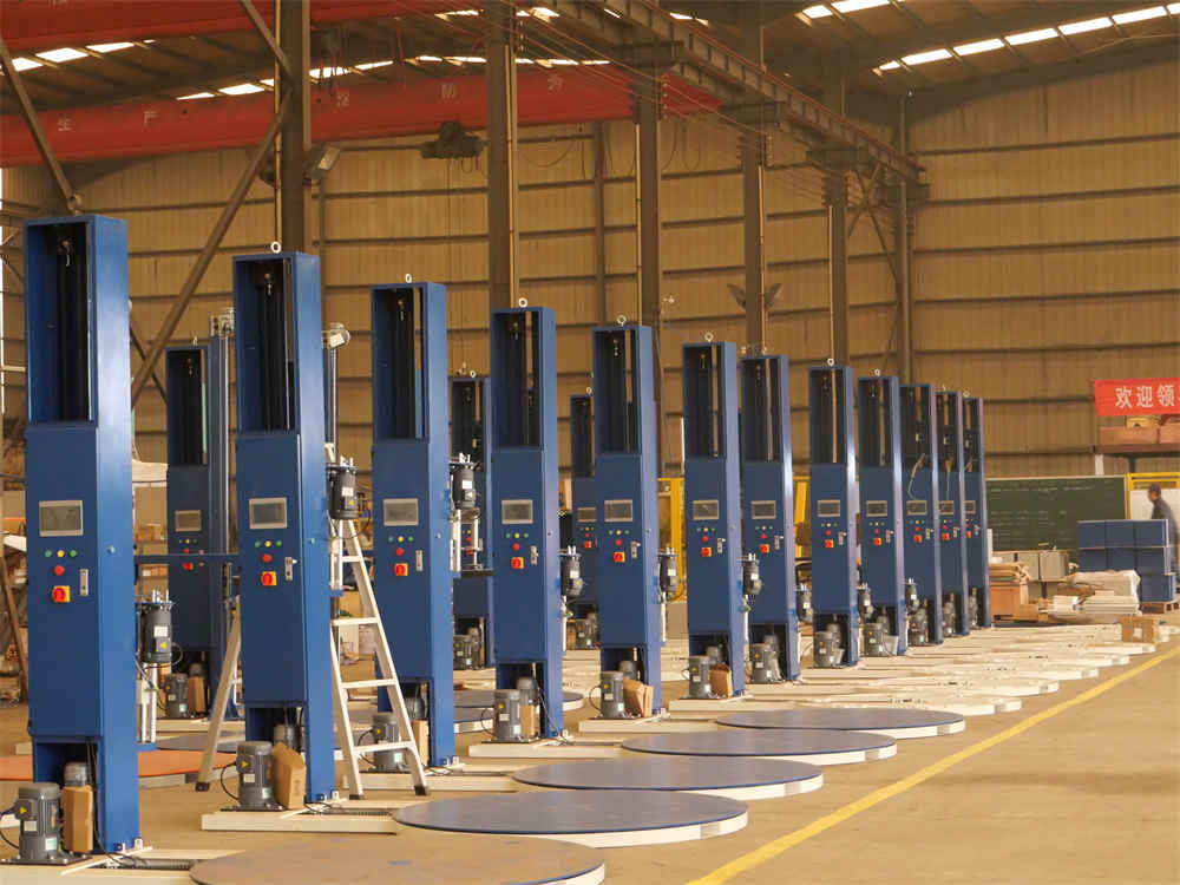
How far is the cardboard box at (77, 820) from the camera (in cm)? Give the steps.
Opposite edges: (77, 786), (78, 854)
Physical span ≈ 28.7 cm
Span in the image = √((78 - 77)² + (854 - 786)²) = 68 px
Focal length ≈ 2380 px
Distance from the camera = focal length × physical span / span in the image = 2380 × 28.7 / 68 = 1004.5 cm
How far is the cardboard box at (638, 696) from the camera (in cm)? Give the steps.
Opposite edges: (638, 680), (638, 717)
Physical span ≈ 25.6 cm
Span in the image = 717 - 680 = 37 px
Distance from the camera = focal length × physical span / span in the image = 2380 × 25.6 / 37 = 1646.7 cm
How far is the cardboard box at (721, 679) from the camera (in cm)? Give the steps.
Opposite edges: (718, 664), (722, 699)
Physical span ≈ 26.5 cm
Span in the image = √((722 - 718)² + (699 - 664)²) = 35 px
Distance from the camera = focal length × physical span / span in the image = 2380 × 26.5 / 35 = 1802.0 cm
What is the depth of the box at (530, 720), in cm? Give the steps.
Opposite edges: (529, 704), (530, 740)
Physical span ≈ 22.5 cm
Span in the image = √((530 - 529)² + (740 - 704)²) = 36 px
Distance from the camera = focal length × physical span / span in the image = 2380 × 22.5 / 36 = 1487.5 cm
